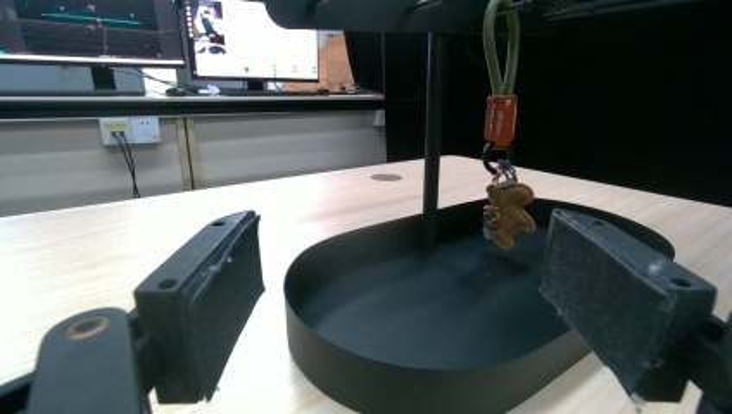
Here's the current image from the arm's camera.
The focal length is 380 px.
Find the real distance, not the image one, between the spot at pixel (466, 247) and the spot at pixel (399, 375). Tell me briefly.

Close to 19.5 cm.

Find the real distance, not the image one, between the spot at pixel (430, 295) and the spot at pixel (403, 78). Tell me briefly.

Close to 147.5 cm.

Find the real distance, not the image one, between the spot at pixel (180, 64) and the spot at pixel (448, 271). Tell me briefly.

Close to 166.3 cm.

What's the depth of the spot at pixel (403, 78) in this frame? Answer in a sentence.

Its depth is about 159.3 cm.

